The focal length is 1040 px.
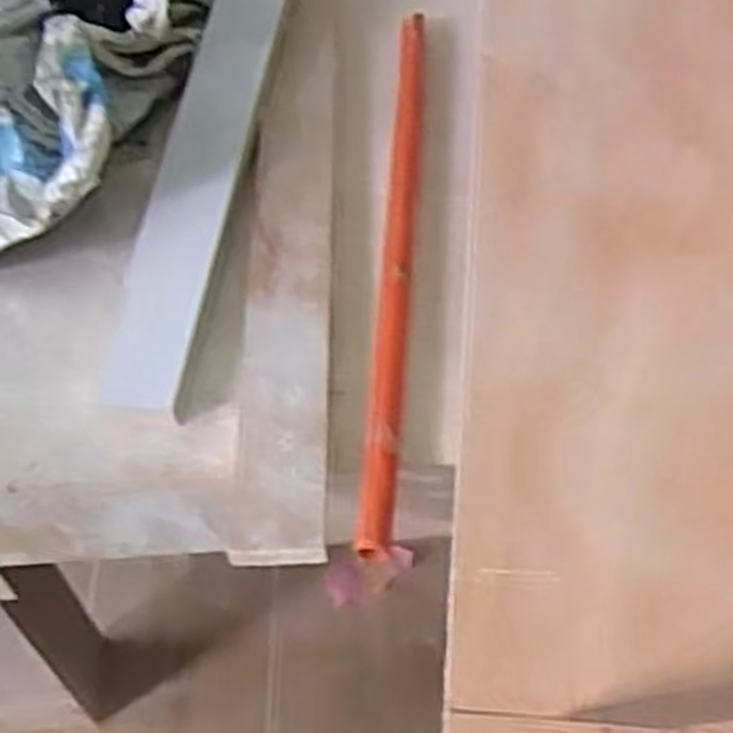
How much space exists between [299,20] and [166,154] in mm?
153

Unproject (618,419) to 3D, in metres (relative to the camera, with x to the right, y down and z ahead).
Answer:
(0.149, 0.032, 0.608)

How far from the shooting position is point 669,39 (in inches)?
27.66

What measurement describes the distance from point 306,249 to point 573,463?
22.4 centimetres

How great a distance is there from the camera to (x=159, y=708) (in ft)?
3.501

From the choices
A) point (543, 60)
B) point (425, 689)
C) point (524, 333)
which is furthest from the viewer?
point (425, 689)

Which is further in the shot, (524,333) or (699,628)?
(524,333)

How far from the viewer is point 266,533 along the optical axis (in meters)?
0.570

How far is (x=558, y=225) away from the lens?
2.176 feet

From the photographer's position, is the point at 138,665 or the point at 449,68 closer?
the point at 449,68

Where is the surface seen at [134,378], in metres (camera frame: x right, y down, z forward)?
(-0.138, 0.008, 0.632)

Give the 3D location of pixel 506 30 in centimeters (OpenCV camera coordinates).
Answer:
(9.5, -22.5, 70.5)

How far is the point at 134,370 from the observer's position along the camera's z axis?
0.636 m

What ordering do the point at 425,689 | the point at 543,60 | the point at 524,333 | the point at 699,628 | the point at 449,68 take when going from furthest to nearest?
1. the point at 425,689
2. the point at 449,68
3. the point at 543,60
4. the point at 524,333
5. the point at 699,628

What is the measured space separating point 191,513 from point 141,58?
324mm

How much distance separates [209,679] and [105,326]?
1.837 ft

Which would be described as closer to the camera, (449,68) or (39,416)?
(39,416)

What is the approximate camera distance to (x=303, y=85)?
2.514 ft

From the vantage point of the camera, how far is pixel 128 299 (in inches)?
26.33

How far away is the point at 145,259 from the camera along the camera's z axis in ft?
2.239

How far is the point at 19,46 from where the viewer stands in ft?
2.543

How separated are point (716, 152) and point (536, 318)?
0.563ft

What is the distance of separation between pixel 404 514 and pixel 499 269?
0.168 meters
